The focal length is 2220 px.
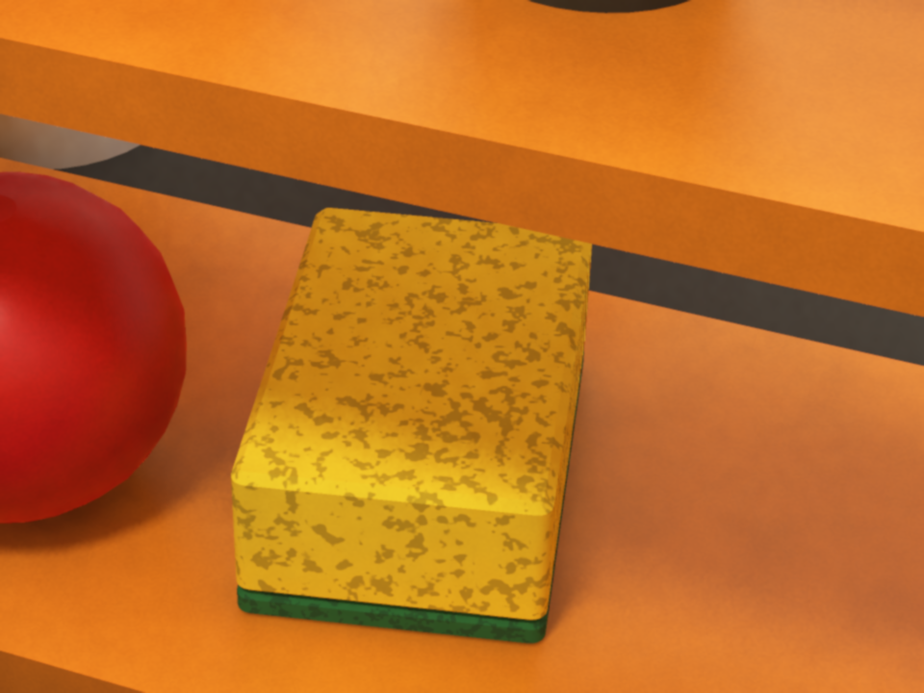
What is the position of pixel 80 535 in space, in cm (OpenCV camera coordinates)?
(-8.5, 4.2, 49.3)

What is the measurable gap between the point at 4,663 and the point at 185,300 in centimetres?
12.8

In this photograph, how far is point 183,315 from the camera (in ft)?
1.60

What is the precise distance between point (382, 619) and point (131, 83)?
5.89 inches

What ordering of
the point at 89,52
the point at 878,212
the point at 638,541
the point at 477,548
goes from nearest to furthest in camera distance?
the point at 878,212 < the point at 89,52 < the point at 477,548 < the point at 638,541

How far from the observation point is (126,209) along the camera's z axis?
1.958 feet

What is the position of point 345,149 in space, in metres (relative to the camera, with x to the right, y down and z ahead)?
(-0.019, -0.032, 0.358)

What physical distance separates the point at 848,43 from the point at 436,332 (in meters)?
0.14

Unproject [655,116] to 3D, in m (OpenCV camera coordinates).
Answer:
(0.031, -0.037, 0.354)

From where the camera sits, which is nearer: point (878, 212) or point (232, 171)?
point (878, 212)

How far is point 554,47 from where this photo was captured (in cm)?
37.1

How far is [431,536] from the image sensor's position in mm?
453

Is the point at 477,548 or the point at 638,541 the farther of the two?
the point at 638,541

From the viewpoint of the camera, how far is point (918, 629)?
18.72 inches

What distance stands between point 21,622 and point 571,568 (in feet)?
0.39

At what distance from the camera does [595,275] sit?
0.60 m

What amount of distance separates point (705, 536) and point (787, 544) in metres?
0.02

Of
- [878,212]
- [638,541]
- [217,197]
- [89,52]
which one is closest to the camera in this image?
[878,212]

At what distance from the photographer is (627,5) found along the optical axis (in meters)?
0.38

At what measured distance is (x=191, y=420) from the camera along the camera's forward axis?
0.53 metres

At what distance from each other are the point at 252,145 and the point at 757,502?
7.42 inches

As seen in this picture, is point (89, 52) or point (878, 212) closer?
point (878, 212)

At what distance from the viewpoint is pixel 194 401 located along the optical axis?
53.2 centimetres
